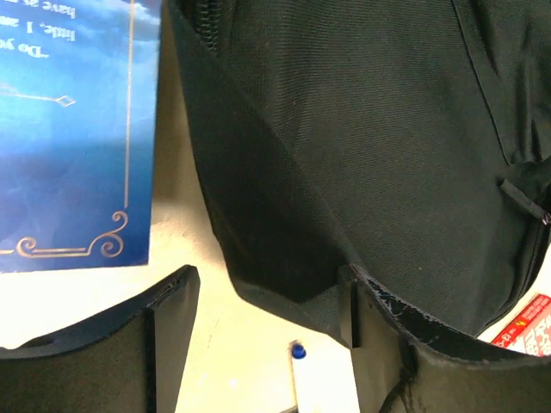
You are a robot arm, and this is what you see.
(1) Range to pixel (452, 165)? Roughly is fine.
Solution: roughly 23 centimeters
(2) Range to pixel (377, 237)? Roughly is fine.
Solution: roughly 20 centimeters
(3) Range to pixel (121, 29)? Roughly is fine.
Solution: roughly 12 centimeters
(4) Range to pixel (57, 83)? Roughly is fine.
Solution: roughly 12 centimeters
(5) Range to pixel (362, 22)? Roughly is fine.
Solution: roughly 17 centimeters
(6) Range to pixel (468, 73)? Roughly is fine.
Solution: roughly 22 centimeters
